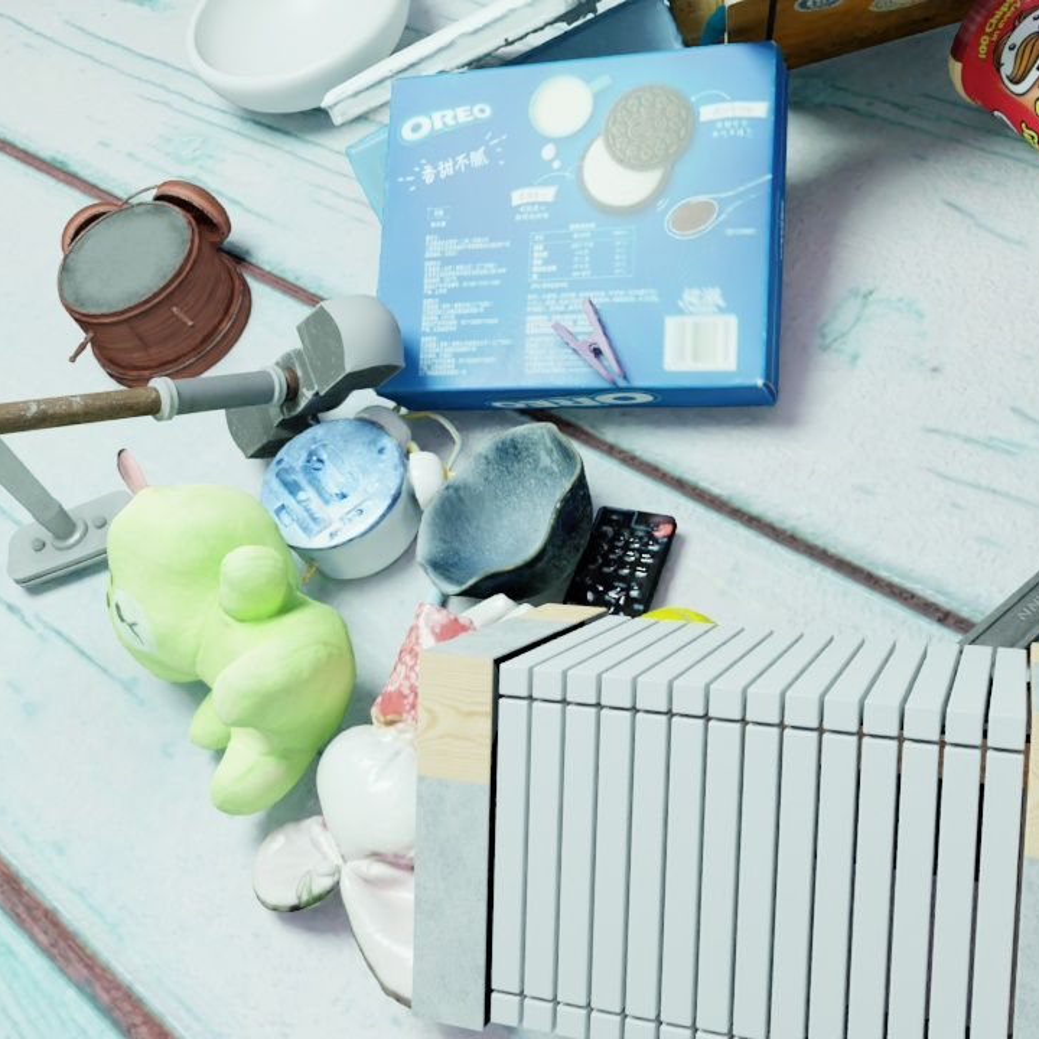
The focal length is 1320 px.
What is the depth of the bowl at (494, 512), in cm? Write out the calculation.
Endpoints: (531, 422), (531, 602)
True size ≈ 9.7 cm
Apparent size = 602 - 422 = 180 px
Distance = focal length × true size / apparent size = 1320 × 9.7 / 180 = 71.1 cm
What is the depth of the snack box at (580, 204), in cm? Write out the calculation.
Endpoints: (380, 220), (784, 220)
True size ≈ 23.6 cm
Apparent size = 784 - 380 = 404 px
Distance = focal length × true size / apparent size = 1320 × 23.6 / 404 = 77.1 cm
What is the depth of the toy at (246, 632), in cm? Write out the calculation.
Endpoints: (119, 451), (304, 773)
True size ≈ 19.8 cm
Apparent size = √((304 - 119)² + (773 - 451)²) = 371 px
Distance = focal length × true size / apparent size = 1320 × 19.8 / 371 = 70.4 cm
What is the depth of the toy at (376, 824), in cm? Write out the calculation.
Endpoints: (506, 597), (386, 995)
True size ≈ 20.3 cm
Apparent size = √((506 - 386)² + (995 - 597)²) = 416 px
Distance = focal length × true size / apparent size = 1320 × 20.3 / 416 = 64.4 cm
